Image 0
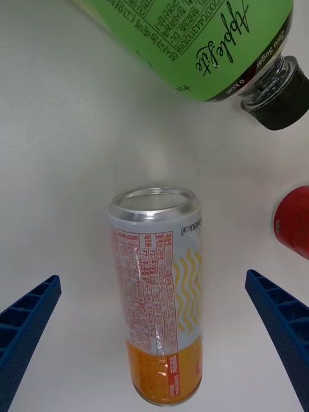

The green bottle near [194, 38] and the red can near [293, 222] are 14.1 cm apart.
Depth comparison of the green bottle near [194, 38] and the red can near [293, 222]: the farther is the red can.
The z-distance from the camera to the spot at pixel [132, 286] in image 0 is 13.5 cm.
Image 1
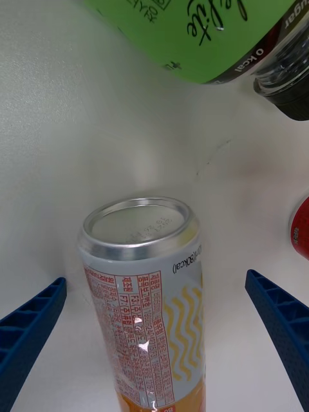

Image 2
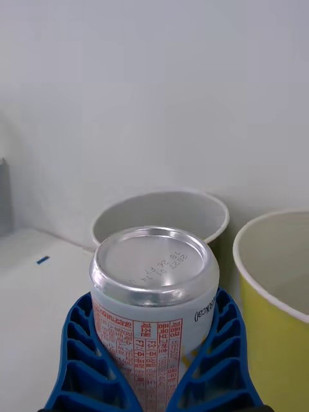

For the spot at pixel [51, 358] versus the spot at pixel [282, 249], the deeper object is the spot at pixel [51, 358].
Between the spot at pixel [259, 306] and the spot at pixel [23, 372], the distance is 41.9 cm.
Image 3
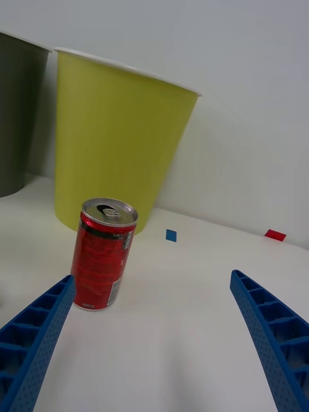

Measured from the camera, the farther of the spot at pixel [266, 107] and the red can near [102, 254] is the spot at pixel [266, 107].
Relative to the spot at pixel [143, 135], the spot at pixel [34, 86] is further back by 5.1 cm.
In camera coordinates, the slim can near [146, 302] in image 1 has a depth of 9.3 cm.
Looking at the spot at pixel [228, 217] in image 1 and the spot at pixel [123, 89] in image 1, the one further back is the spot at pixel [228, 217] in image 1.
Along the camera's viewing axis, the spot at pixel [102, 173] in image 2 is 57.2 cm out.
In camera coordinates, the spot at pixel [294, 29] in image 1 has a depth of 6.9 cm.
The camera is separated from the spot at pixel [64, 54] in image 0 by 13.3 cm.
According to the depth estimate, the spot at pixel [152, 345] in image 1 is 10.2 cm from the camera.
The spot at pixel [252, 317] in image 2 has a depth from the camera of 27.1 cm.
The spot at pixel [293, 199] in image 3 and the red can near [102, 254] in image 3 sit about 45.3 cm from each other.
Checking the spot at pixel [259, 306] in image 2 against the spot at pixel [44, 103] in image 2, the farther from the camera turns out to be the spot at pixel [44, 103] in image 2.
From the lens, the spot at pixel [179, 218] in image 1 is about 10.3 cm away.
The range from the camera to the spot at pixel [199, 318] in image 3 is 28.7 cm.
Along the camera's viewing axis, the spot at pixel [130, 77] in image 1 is 11.1 cm out.
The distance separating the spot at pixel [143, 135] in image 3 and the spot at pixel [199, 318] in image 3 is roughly 22.7 cm.
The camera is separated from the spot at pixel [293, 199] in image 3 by 52.2 cm.
